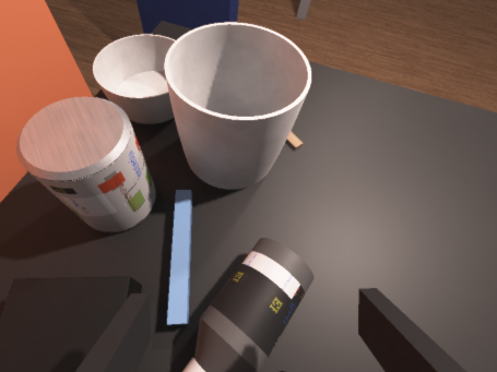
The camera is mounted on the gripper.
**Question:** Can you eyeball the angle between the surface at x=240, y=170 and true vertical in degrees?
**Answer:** 4

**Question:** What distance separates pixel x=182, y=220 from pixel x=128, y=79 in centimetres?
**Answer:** 22.9

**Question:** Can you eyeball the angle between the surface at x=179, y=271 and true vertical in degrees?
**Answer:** 90

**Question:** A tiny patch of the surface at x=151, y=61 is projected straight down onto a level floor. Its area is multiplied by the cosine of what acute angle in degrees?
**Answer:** 78

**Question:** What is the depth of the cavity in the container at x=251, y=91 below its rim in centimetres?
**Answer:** 11.4

